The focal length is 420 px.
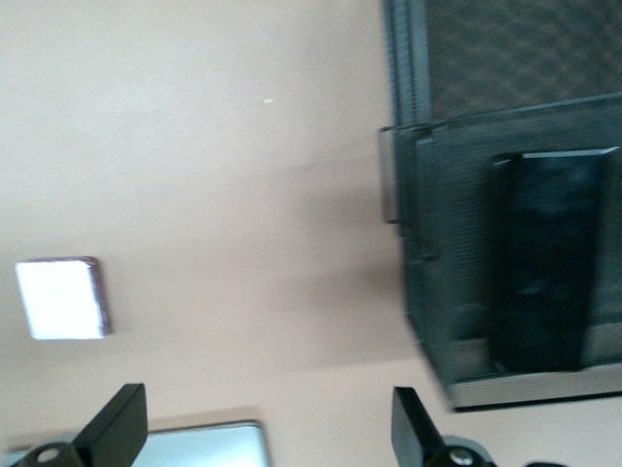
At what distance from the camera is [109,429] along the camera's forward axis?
0.117 m

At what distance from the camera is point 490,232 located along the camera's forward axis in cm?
29.3

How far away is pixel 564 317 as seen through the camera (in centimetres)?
29.1

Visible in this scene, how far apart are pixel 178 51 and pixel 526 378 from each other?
39.4cm

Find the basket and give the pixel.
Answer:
[428, 200]

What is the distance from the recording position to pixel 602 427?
473 mm

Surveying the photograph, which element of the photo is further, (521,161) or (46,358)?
(46,358)

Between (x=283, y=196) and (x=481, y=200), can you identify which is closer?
(x=481, y=200)

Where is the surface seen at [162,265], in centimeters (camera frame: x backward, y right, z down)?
(-42.0, -15.1, 3.3)

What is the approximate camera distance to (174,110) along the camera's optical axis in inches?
15.26

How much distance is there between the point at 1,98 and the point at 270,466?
473mm

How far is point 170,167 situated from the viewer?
1.308 feet

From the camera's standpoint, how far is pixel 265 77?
0.383 metres

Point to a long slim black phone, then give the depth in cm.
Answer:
(546, 259), 28.2 cm

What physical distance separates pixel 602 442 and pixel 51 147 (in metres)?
0.671

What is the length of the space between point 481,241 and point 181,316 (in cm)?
30.1

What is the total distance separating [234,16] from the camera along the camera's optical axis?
371mm

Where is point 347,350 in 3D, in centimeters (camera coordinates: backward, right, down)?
(-44.5, 3.8, 12.6)

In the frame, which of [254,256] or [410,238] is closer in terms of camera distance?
[410,238]
